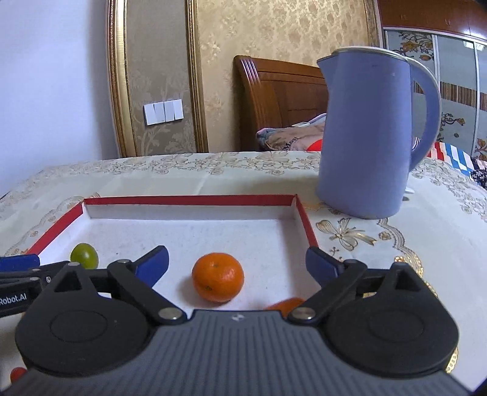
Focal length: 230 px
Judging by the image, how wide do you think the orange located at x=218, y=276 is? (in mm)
approx. 44 mm
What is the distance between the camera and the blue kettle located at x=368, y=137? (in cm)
approx. 25.4 cm
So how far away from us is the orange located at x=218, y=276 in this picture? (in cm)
approx. 17.2 cm
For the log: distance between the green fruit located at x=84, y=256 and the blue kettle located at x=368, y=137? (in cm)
approx. 36.7 cm
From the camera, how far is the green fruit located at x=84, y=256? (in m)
approx. 0.197 m
